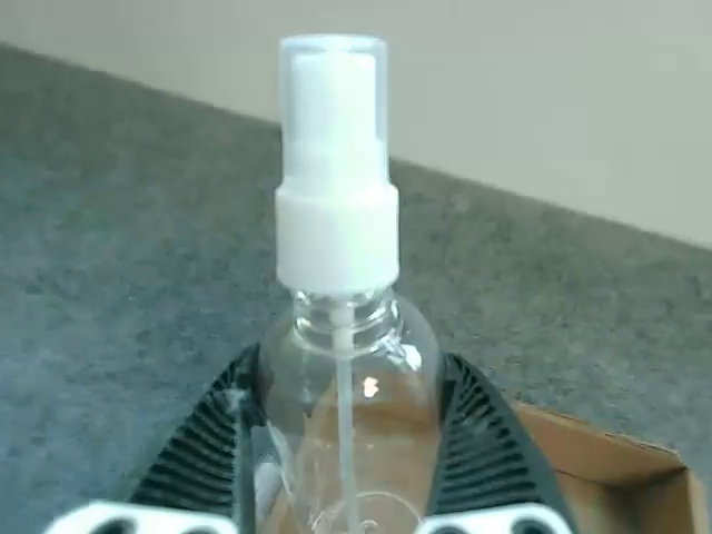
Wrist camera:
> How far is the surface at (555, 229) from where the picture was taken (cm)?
34.9
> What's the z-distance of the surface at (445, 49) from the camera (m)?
0.324
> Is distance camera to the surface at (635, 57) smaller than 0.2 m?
no
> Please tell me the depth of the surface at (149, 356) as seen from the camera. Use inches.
10.5
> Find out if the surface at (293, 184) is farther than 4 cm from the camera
yes
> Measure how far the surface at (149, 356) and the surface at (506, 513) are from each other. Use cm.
23.3
